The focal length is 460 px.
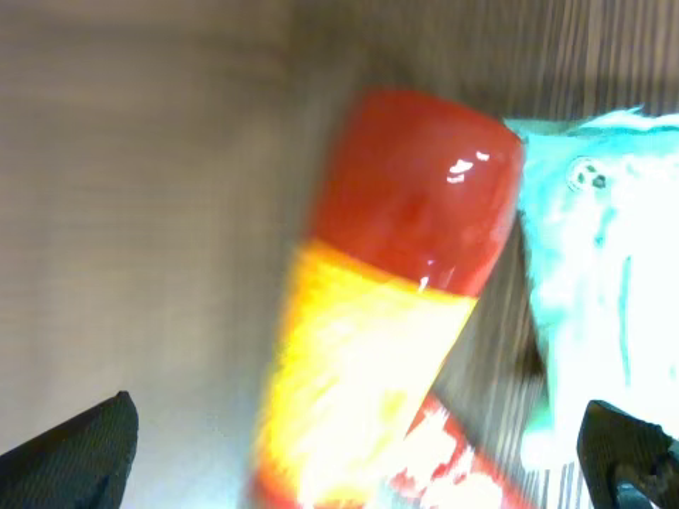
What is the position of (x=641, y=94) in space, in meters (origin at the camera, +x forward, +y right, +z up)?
(0.173, 0.119, 0.063)

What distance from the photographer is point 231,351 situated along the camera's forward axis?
0.179 metres

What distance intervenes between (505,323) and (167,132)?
148 mm

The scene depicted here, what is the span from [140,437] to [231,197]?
3.94 inches

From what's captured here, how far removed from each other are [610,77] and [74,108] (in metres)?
0.204

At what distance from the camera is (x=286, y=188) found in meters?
0.174

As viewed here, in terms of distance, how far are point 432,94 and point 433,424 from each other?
0.410ft

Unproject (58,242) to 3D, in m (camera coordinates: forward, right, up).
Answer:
(0.175, -0.105, 0.004)

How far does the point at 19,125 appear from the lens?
17.2 cm

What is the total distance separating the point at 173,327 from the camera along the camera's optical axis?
0.584 ft

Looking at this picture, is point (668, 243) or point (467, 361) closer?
point (668, 243)

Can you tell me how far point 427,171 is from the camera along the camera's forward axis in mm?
120

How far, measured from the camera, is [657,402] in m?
0.157

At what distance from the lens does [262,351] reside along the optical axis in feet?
0.587

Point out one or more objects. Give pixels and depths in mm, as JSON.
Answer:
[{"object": "pale teal packet", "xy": [631, 242], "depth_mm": 151}]

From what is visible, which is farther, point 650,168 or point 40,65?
point 40,65

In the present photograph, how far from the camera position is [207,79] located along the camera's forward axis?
171 mm
